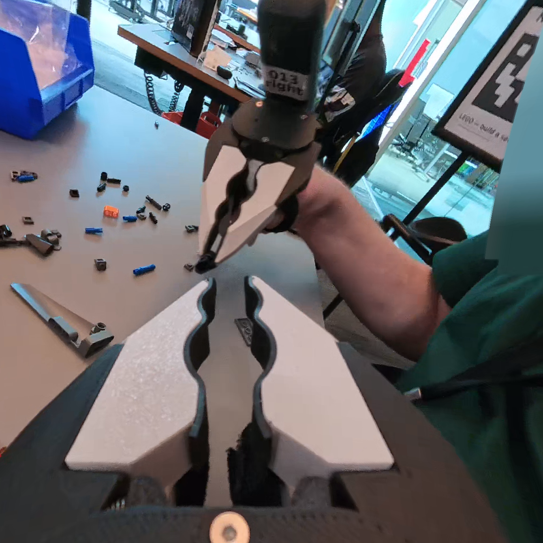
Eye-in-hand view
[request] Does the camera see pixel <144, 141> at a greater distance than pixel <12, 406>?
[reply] yep
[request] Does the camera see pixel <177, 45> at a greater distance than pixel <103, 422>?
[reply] yep
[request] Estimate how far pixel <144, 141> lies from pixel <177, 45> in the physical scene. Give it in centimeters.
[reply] Pixel <144, 141> lies at a distance from pixel <177, 45> of about 146.6 centimeters.
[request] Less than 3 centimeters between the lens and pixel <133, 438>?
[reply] nope
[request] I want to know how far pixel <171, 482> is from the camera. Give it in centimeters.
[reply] Pixel <171, 482> is at a depth of 6.5 centimeters.
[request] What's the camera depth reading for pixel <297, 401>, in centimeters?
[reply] From the look of it, pixel <297, 401> is 7.3 centimeters from the camera.
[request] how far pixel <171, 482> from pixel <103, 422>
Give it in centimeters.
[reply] Between pixel <171, 482> and pixel <103, 422>, the distance is 2.1 centimeters.
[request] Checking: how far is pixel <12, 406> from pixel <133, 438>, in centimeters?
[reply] The distance of pixel <12, 406> from pixel <133, 438> is about 16.7 centimeters.
